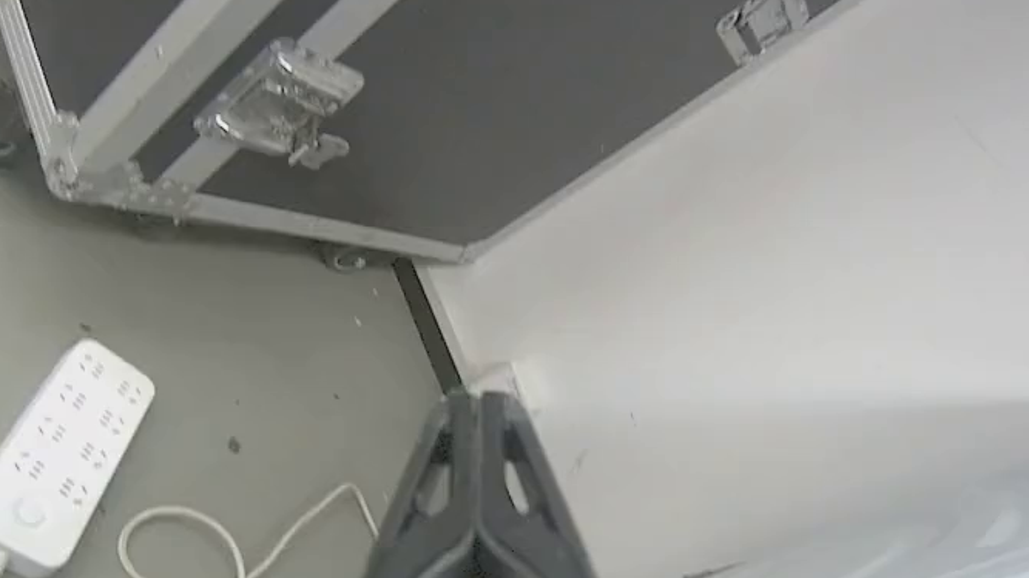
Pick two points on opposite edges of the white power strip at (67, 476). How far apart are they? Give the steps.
Physical size ≈ 9.8 cm
Opposite edges: (8, 436), (100, 498)
Apparent size = √((100 − 8)² + (498 − 436)²) = 111 px
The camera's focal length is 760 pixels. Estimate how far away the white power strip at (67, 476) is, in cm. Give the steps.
Distance from the camera = focal length × physical size / apparent size = 760 × 9.8 / 111 = 67.1 cm
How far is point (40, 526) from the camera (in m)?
0.65
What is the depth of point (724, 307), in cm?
114.2
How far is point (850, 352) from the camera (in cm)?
105.2
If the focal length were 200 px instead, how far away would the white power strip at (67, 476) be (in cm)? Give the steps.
Distance from the camera = focal length × physical size / apparent size = 200 × 9.8 / 111 = 17.7 cm
